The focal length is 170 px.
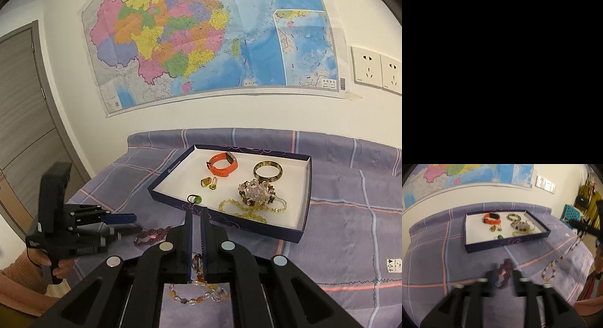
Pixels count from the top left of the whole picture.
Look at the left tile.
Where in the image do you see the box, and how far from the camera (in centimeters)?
[302,229], 18.0 centimeters

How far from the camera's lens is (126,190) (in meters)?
0.398

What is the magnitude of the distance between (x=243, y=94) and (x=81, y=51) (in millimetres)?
862

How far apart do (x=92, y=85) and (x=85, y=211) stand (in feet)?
2.474

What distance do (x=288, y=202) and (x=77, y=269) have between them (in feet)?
1.365

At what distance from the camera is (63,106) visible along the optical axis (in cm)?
100.9

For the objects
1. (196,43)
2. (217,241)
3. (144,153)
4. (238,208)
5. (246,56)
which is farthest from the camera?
(144,153)

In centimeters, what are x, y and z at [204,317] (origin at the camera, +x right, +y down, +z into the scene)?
(0.6, 18.1, 13.8)

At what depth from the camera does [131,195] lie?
1.232 ft

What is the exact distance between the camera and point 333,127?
12.29 inches

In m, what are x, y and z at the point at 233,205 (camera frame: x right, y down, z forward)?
(0.057, 0.072, 0.286)

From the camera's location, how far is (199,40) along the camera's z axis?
0.355 m

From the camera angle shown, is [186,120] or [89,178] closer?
[186,120]

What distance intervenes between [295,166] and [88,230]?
39.1 centimetres

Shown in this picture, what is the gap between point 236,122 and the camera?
45.5 centimetres

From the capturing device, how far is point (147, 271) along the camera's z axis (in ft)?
0.184

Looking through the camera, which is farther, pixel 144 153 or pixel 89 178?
pixel 89 178

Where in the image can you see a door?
(10, 124)

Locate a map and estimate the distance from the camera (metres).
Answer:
(194, 42), 0.365 metres

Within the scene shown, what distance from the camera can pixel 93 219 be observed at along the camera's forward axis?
225 mm
